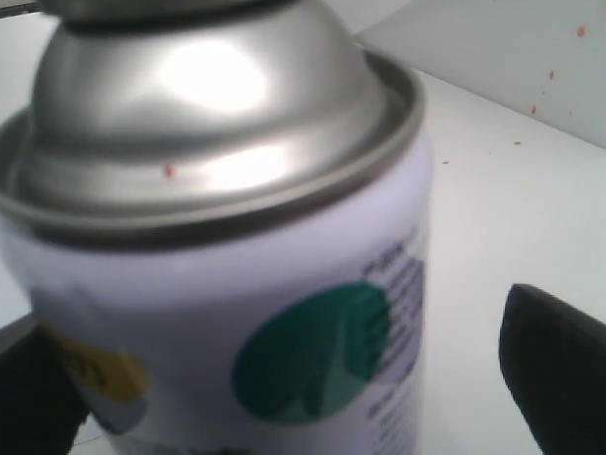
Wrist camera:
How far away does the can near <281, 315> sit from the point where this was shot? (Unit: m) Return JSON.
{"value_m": 0.050}
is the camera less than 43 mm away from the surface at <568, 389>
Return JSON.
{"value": false}
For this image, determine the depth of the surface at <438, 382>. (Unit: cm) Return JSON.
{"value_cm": 17.8}
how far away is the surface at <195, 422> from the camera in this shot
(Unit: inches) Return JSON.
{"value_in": 2.2}
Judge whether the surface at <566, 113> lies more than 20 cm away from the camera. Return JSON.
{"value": true}
